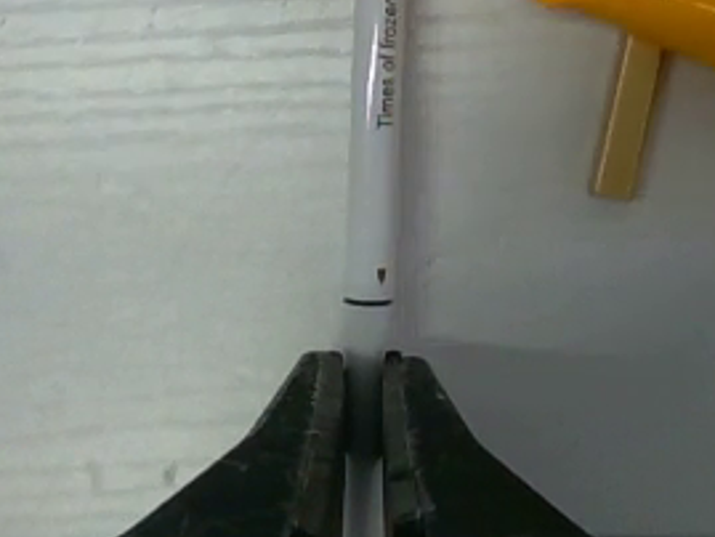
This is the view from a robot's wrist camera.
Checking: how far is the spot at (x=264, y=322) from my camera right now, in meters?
0.159m.

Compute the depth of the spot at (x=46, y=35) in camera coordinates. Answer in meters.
0.156m.

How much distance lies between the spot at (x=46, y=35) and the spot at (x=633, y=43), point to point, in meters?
0.086m.

